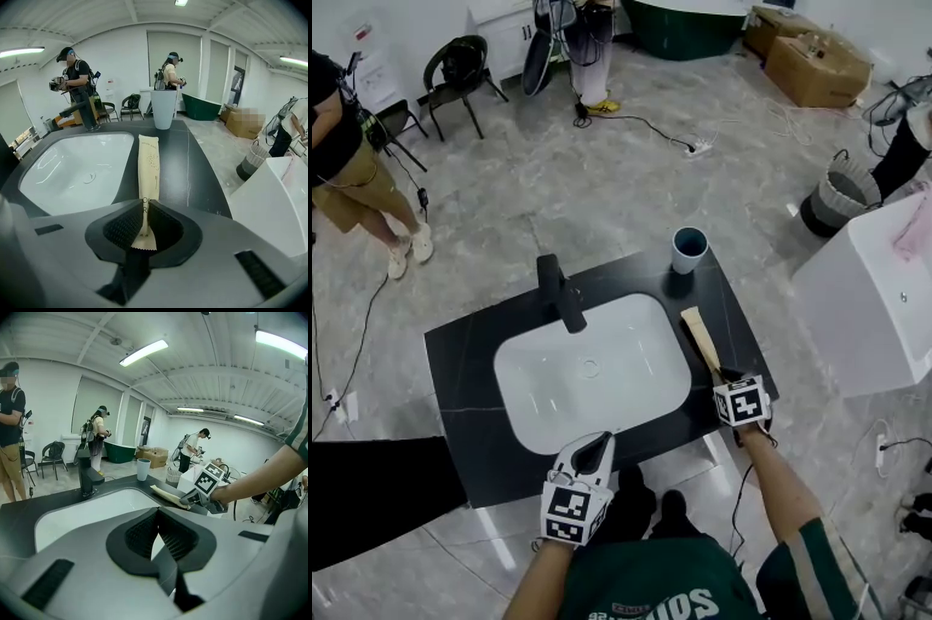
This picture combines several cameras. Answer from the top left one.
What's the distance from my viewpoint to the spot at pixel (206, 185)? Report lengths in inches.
6.1in, roughly.
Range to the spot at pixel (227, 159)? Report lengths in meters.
It's roughly 1.293m from the lens.
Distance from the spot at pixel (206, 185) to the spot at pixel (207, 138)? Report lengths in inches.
Roughly 75.2in.
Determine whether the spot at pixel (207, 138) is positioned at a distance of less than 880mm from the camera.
Nope.
